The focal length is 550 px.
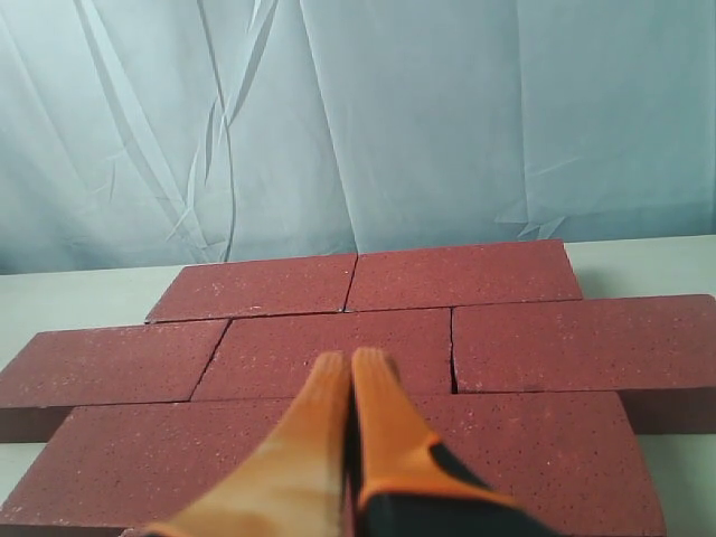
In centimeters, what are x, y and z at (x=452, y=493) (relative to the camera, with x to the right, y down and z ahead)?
(1.2, 3.0, 6.8)

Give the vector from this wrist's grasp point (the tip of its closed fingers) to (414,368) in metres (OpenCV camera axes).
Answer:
(0.053, 0.078, 0.372)

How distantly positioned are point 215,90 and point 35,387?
16.13 inches

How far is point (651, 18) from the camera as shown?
0.595m

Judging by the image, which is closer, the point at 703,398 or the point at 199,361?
the point at 703,398

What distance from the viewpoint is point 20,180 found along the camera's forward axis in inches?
34.32

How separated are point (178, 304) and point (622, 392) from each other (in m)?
0.473

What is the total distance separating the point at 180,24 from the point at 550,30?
1.444ft

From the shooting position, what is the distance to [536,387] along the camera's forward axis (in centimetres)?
45.0

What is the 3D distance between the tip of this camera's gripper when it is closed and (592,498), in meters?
0.315

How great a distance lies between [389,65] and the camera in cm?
66.6

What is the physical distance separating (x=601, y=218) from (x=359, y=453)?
708 millimetres

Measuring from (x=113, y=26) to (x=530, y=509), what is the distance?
707mm

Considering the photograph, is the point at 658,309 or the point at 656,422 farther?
the point at 658,309

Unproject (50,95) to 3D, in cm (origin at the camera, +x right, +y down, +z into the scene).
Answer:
(-42.9, -21.1, 78.3)

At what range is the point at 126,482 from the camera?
43.8 cm

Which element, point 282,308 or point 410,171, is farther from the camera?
point 410,171

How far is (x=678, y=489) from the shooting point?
40.9 cm

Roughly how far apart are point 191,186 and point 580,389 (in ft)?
1.966

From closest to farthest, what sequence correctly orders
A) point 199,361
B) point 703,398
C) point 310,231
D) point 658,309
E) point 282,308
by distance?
point 703,398 < point 658,309 < point 199,361 < point 282,308 < point 310,231

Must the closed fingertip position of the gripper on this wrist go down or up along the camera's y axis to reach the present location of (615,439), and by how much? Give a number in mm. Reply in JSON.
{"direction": "down", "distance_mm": 106}

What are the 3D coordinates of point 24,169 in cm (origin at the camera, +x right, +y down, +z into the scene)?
(-51.2, -11.7, 85.9)

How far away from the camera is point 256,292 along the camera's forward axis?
644 millimetres

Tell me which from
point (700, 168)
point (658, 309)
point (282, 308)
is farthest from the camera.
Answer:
point (700, 168)

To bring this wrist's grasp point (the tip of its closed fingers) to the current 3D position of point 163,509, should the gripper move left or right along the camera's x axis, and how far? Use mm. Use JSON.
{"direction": "left", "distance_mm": 141}

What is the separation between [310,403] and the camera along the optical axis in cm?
9.1

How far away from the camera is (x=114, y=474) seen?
447 mm
